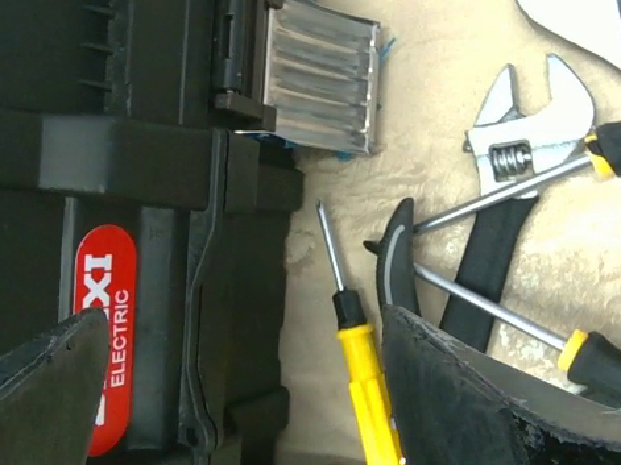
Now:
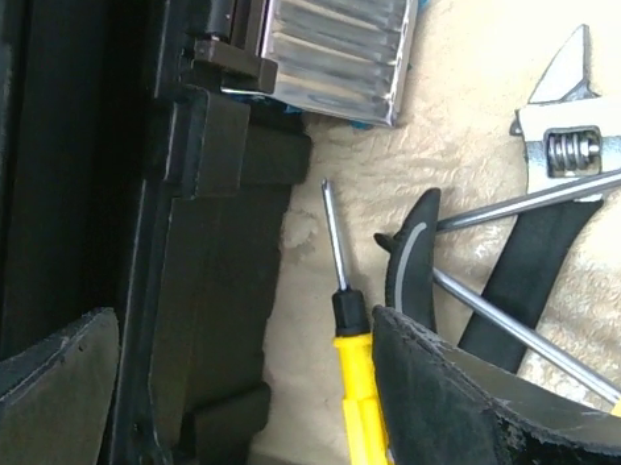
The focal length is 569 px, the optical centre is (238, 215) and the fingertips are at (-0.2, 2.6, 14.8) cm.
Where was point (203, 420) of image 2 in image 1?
[235, 411]
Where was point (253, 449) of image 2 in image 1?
[279, 445]
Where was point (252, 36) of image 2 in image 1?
[256, 88]
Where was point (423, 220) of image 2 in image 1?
[402, 223]
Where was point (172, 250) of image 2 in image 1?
[207, 265]
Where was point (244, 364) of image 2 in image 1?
[265, 368]
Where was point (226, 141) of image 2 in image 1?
[244, 170]
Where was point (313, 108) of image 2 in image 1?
[305, 143]
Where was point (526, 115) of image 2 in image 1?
[474, 135]
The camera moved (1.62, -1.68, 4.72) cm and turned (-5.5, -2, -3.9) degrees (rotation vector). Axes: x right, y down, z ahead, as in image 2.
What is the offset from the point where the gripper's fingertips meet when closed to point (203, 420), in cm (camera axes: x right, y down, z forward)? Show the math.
In image 1: (235, 411)
Lens distortion: small
Corrected for the turn = (235, 411) rotated by (5.5, 2, 3.9) degrees = (244, 352)
Parallax in y = 352 - 420 = -68 px
Pixels from centre = 352 - 215 = 137 px
Depth = (focal length × move down - pixels from centre × move ahead) / parallax = (569 × (-1.68) - 137 × 4.72) / (-68) = (-955.92 - 646.64) / (-68) = -1602.56 / (-68) = 23.6 cm
Right of the camera = (x - centre x) × depth / focal length = (203 - 238) × 23.6 / 569 = -1.5 cm
Down from the camera = (y - centre y) × depth / focal length = (420 - 215) × 23.6 / 569 = 8.5 cm
From the fingertips = (right, down, depth) - fingertips = (-1.5, 8.5, 23.6) - (-0.2, 2.6, 14.8) = (-1.3, 5.9, 8.8) cm
Between the fingers? no
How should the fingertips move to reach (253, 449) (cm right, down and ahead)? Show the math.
In image 1: (279, 445)
Lens distortion: small
Corrected for the turn = (279, 445) rotated by (5.5, 2, 3.9) degrees = (284, 387)
Parallax in y = 387 - 449 = -62 px
Pixels from centre = 387 - 215 = 172 px
Depth = (focal length × move down - pixels from centre × move ahead) / parallax = (569 × (-1.68) - 172 × 4.72) / (-62) = (-955.92 - 811.84) / (-62) = -1767.76 / (-62) = 28.5 cm
Right of the camera ≈ 0.8 cm
Down from the camera ≈ 11.9 cm
From the fingertips = (right, down, depth) - fingertips = (0.8, 11.9, 28.5) - (-0.2, 2.6, 14.8) = (1.0, 9.3, 13.7) cm
Between the fingers? no
